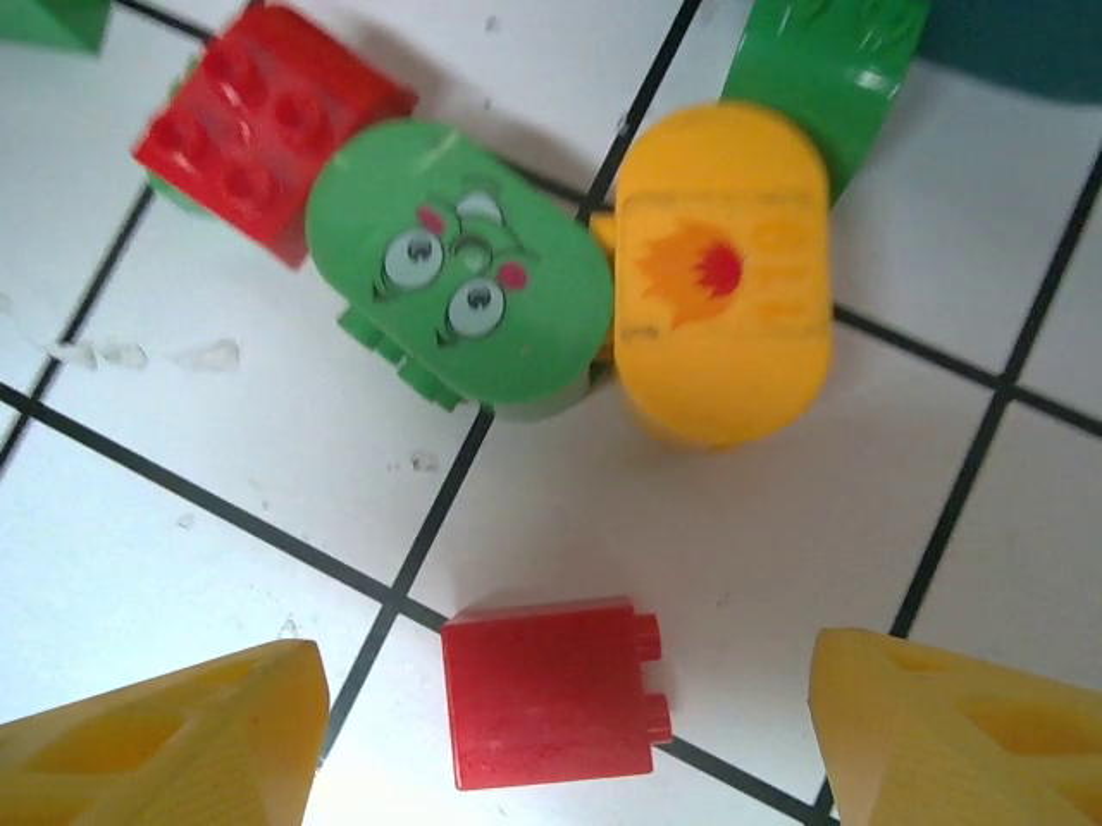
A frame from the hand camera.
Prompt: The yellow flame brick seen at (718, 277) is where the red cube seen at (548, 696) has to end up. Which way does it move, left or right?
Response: right

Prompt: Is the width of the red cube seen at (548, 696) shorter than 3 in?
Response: yes

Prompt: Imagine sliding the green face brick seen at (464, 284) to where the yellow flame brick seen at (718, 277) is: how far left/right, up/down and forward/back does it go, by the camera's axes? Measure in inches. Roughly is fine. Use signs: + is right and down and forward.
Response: [2, 0, 0]

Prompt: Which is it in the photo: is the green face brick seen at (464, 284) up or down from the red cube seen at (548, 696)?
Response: up

